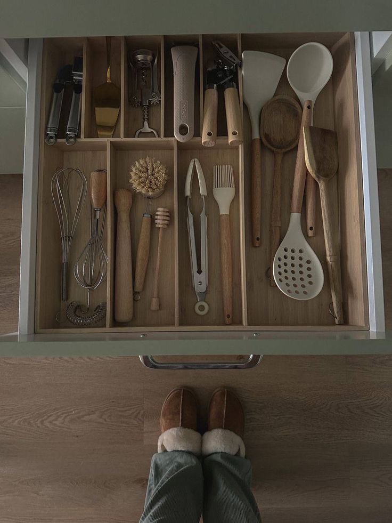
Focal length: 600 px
Query: How long would a straight line from the white plastic ladle at (309, 88) to the metal tongs at (204, 258) be? A rough figure will do.
Result: About 34 centimeters apart.
Query: Camera-to-white silicone spatula at (255, 100) range? A rough figure will do.
Result: 101 centimeters or so.
Query: does the white slotted spoon at (293, 245) exceed 60 centimeters in distance from the camera
Result: Yep
Query: What's the camera's distance to the bamboo drawer organizer at (176, 158)? A rough figure will do.
Result: Estimated at 99 centimeters.
Query: Tell me the distance between the camera and the white plastic ladle at (309, 88). A rough figure will do.
Result: The depth is 101 centimeters.
Query: Checking: how far is the spot at pixel (202, 281) from my camera right now? A rough figure will do.
Result: It's roughly 99 centimeters from the lens.
Query: Tell me how far it is between the bamboo drawer organizer at (176, 158) and the wooden spatula at (329, 201). A rough figure will do.
Result: It comes to 26 centimeters.
